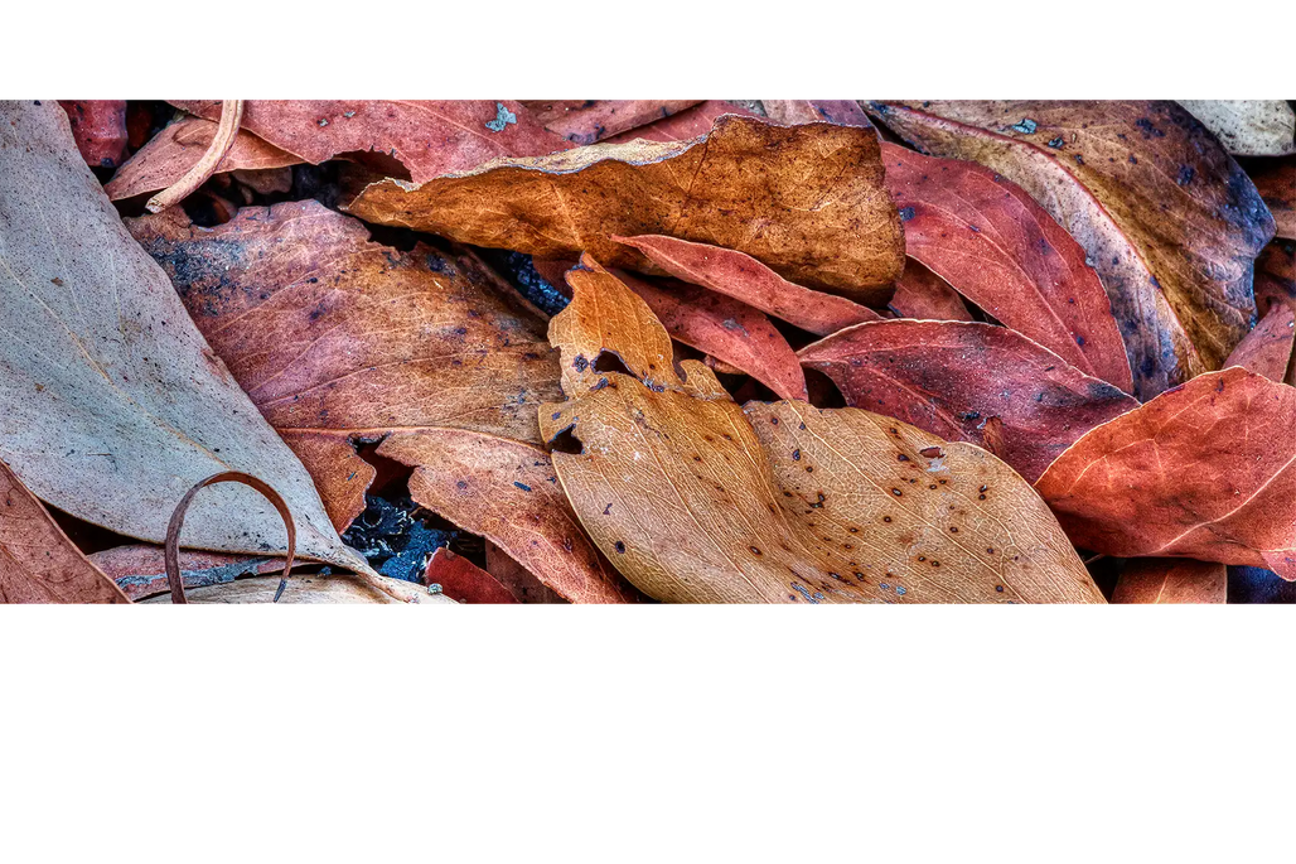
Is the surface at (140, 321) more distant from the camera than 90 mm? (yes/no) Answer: Yes.
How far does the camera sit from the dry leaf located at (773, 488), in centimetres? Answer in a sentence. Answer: In this image, the depth of the dry leaf located at (773, 488) is roughly 16.9 cm.
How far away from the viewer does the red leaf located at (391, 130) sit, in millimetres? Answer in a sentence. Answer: From where the picture was taken, the red leaf located at (391, 130) is about 197 mm away.
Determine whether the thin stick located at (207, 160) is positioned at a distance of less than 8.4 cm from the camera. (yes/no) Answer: No.
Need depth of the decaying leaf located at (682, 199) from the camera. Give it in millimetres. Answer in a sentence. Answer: The decaying leaf located at (682, 199) lies at roughly 180 mm from the camera.
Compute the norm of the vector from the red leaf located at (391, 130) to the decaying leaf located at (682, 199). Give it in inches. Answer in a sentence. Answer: Measured point to point, the red leaf located at (391, 130) and the decaying leaf located at (682, 199) are 1.7 in apart.
